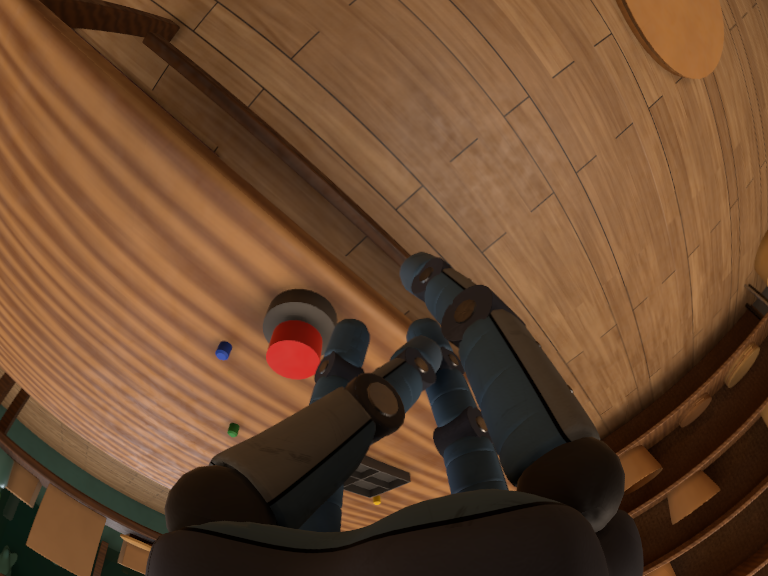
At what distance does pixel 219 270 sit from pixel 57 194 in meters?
0.288

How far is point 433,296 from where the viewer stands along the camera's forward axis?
0.101 m

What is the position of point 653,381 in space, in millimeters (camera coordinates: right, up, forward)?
(2259, -784, 1961)

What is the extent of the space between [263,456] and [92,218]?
0.456 m

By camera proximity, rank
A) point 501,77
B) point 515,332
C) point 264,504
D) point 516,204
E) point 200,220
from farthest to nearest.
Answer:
point 516,204 → point 501,77 → point 200,220 → point 515,332 → point 264,504

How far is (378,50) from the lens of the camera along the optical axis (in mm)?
831

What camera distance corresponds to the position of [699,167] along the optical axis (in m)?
1.030

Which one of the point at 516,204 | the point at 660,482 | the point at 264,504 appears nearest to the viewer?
the point at 264,504

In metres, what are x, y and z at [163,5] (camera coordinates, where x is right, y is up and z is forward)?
(-0.775, 0.993, 0.624)

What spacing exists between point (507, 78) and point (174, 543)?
1.226 metres

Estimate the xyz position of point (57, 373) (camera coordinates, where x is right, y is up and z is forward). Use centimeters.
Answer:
(-74.8, -19.6, 44.7)

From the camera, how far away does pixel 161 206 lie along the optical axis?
30.3 cm

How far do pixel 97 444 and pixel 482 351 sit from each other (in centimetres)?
112.4

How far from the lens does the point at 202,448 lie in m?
0.572

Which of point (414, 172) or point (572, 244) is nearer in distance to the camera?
point (414, 172)

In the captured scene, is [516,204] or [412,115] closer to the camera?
[412,115]

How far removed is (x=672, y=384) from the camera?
206.9 centimetres

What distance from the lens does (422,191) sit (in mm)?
1100

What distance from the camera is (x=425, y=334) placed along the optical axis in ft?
0.481

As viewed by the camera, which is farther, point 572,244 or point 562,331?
point 562,331

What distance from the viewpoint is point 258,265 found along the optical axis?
354 mm

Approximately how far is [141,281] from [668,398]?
138.73 inches

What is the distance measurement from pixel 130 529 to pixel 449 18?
336.1cm
